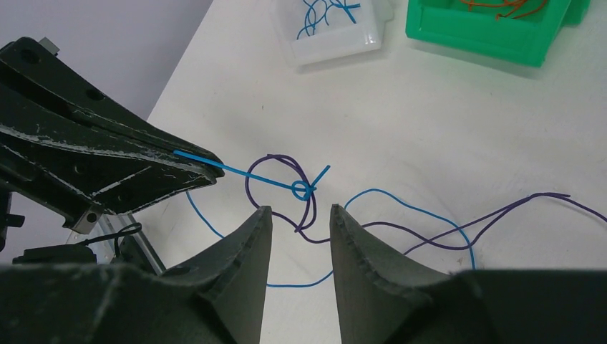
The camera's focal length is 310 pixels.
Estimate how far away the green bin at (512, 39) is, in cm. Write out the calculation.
True span ≈ 11.8 cm
Edge pixels: (406, 33), (557, 33)
Apparent span = 557 - 406 = 151 px
Distance from the camera = focal length * true span / apparent span = 310 * 11.8 / 151 = 24.2 cm
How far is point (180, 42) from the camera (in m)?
0.635
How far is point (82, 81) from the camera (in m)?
0.172
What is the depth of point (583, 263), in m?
0.205
